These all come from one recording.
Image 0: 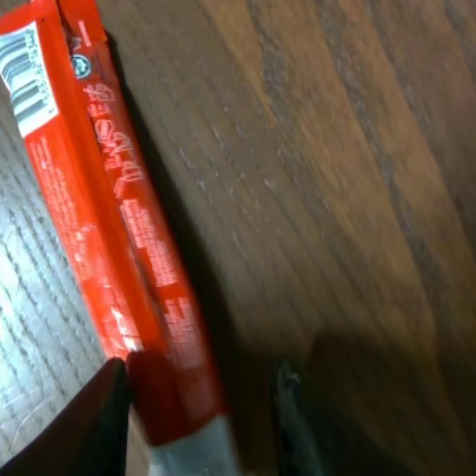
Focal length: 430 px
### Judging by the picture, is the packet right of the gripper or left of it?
Left.

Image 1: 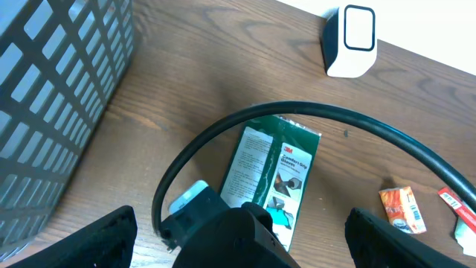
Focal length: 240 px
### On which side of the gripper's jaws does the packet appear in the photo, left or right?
Right.

